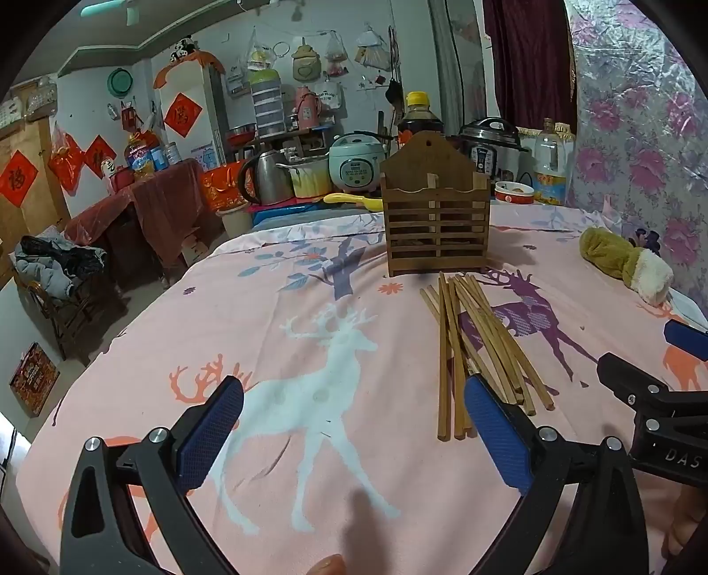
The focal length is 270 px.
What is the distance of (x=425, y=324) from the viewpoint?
0.269 m

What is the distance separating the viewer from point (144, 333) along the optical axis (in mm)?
302

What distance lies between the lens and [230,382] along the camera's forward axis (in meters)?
0.098

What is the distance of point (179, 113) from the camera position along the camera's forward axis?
1.560 meters

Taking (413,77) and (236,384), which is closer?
(236,384)

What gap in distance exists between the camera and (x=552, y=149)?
0.555m

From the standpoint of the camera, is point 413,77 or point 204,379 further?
point 413,77

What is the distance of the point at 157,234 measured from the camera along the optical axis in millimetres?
1302

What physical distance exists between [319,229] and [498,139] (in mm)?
752

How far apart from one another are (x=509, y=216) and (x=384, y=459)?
592 mm

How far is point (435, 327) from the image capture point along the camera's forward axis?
0.263 m

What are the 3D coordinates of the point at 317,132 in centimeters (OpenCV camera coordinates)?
(-29.1, -130.4, 180.0)

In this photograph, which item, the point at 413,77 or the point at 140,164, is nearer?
the point at 140,164

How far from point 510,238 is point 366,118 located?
2156 mm

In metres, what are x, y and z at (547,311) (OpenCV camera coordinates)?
(0.219, 0.011, 0.255)

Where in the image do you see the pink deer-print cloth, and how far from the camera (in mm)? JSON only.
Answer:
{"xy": [310, 354], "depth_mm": 248}

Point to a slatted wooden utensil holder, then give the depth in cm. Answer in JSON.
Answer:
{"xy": [436, 212], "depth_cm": 32.4}

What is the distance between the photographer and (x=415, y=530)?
10.9cm

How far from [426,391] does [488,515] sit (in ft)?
0.357

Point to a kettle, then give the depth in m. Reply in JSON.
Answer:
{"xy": [266, 177], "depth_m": 0.927}
